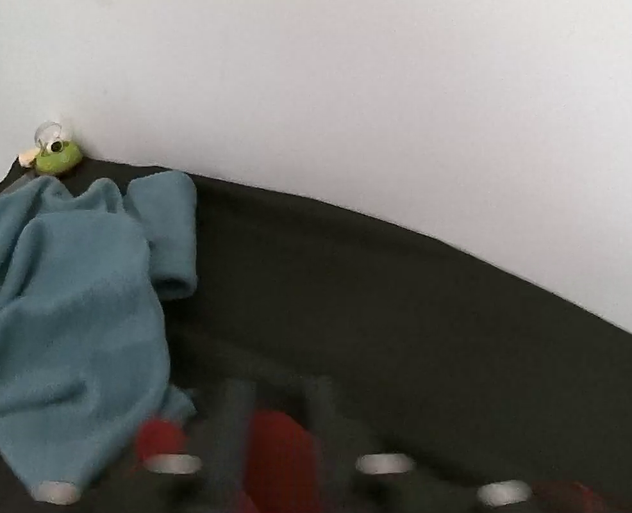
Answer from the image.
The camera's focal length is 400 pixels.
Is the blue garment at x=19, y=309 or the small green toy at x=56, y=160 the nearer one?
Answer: The blue garment sits closer.
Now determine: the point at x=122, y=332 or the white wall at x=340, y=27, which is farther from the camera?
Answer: The more distant is the white wall at x=340, y=27.
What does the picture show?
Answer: A crumpled blue cloth and a small green object lie on a dark surface beside a pale wall, with blurry red and dark gripper parts at the bottom.
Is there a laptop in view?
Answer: No, there is no laptop in view.
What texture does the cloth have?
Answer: Soft and fleecy, with folds
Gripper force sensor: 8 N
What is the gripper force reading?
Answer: 8 N
